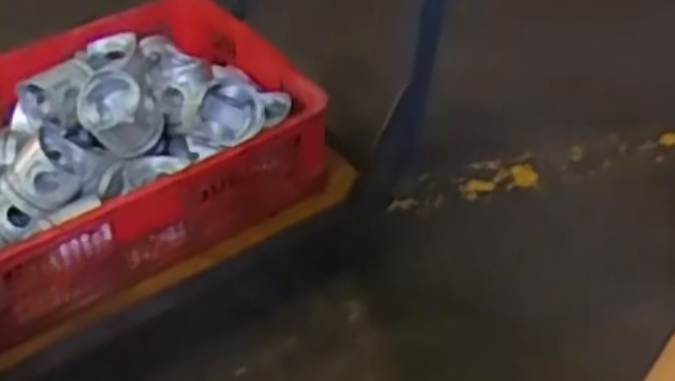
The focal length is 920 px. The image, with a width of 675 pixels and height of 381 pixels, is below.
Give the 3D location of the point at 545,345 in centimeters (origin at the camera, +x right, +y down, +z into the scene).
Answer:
(29.0, 21.5, 127.2)

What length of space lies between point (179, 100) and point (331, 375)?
0.445 m

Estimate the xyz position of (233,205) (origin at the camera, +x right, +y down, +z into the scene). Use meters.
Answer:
(-0.148, 0.021, 1.327)

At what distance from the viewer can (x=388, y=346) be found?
4.206 ft

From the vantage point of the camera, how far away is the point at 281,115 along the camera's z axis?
1.390 meters

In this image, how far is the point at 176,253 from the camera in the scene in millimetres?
1278

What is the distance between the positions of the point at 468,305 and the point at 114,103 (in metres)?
0.572

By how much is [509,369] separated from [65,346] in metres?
0.599

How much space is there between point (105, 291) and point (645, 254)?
80.5cm

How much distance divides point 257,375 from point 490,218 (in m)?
0.479

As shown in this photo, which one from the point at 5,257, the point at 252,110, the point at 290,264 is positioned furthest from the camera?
the point at 290,264

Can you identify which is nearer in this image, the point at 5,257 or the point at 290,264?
the point at 5,257

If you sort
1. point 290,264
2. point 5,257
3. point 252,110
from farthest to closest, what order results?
point 290,264 → point 252,110 → point 5,257

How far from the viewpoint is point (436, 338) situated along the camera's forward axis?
1.286 meters

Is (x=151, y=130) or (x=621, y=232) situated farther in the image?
(x=621, y=232)

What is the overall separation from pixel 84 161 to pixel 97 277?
17.6 cm

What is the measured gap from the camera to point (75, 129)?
4.289 feet

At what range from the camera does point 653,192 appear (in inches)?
59.96

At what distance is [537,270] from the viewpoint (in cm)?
138.2

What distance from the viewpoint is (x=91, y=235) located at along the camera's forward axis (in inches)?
46.58

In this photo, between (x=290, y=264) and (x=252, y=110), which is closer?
(x=252, y=110)

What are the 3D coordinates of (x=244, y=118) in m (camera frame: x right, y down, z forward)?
(-0.129, -0.101, 1.286)

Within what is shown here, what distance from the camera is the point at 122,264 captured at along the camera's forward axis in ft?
4.002
